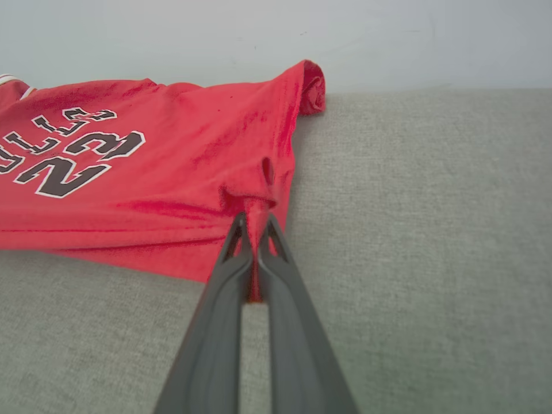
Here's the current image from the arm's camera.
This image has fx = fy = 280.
point (490, 315) observed depth - 130 mm.
point (126, 108) or point (257, 368) in front - Point (257, 368).
true distance point (311, 77) to point (126, 108) - 197 mm.
larger camera distance point (311, 77) or point (255, 328) - Point (311, 77).
point (545, 33) observed depth - 339 mm.
spatial distance point (255, 328) to point (198, 19) - 417 mm.
point (198, 19) depth value - 379 mm.
